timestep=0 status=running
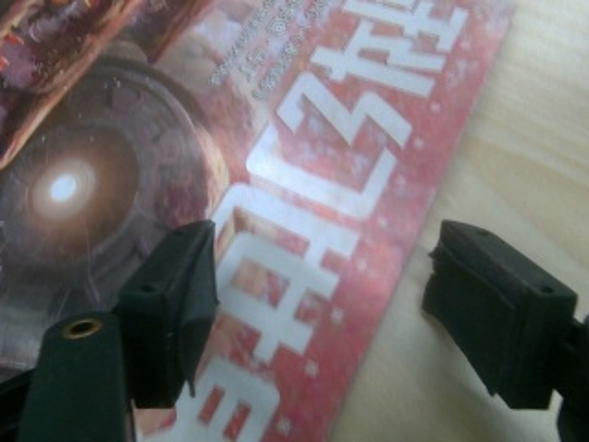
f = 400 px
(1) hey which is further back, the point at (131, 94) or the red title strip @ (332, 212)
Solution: The point at (131, 94) is more distant.
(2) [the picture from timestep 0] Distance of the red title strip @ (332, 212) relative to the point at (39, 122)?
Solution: 10.2 centimetres
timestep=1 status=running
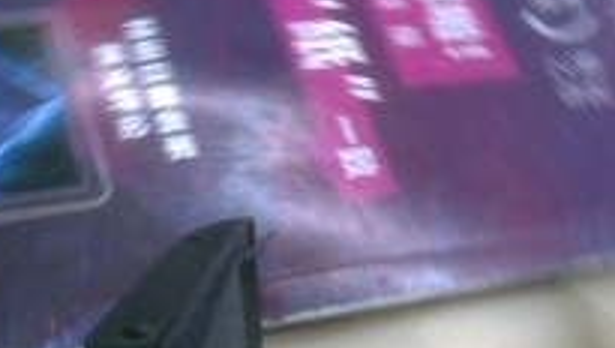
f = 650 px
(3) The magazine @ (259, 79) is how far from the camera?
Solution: Looks like 12.4 centimetres.
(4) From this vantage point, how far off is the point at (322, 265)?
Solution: The point at (322, 265) sits about 11.0 centimetres away.
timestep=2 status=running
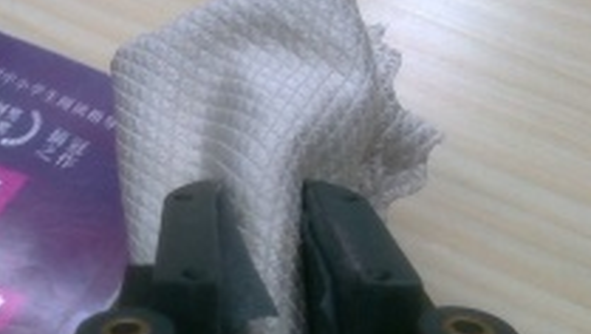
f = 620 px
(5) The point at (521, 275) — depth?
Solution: Close to 17.3 centimetres.
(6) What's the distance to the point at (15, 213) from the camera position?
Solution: The point at (15, 213) sits about 15.0 centimetres away.
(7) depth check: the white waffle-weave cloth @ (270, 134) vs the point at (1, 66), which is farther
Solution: The point at (1, 66) is the more distant one.
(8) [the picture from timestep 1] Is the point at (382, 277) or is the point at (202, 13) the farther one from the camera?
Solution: That's the point at (202, 13).
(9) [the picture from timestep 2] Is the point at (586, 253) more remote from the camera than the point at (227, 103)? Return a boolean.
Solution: true
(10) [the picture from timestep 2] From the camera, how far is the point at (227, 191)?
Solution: Approximately 8.9 centimetres.
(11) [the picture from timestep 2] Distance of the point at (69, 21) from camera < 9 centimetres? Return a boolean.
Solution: false
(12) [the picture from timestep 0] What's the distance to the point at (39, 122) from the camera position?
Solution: Somewhere near 12.9 centimetres.
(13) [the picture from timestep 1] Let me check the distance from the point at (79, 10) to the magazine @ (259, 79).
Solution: Straight line: 3.6 centimetres.
